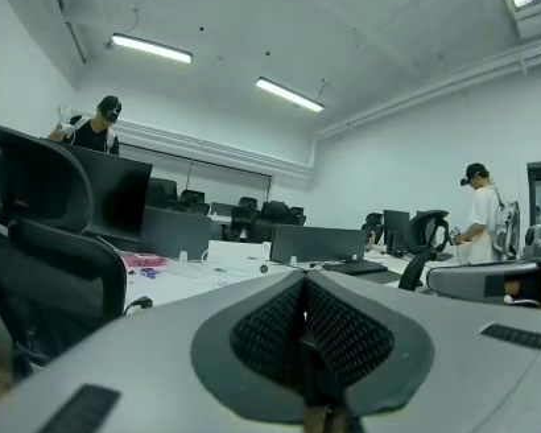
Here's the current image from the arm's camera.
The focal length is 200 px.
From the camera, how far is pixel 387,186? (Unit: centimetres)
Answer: It's about 273.1 cm away.
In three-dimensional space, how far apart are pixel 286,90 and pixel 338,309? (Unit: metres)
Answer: 3.105 m
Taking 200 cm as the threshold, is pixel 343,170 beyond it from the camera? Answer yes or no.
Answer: yes
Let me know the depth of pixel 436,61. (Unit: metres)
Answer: The camera is 1.649 m from pixel 436,61.
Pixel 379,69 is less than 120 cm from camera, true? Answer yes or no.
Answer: no
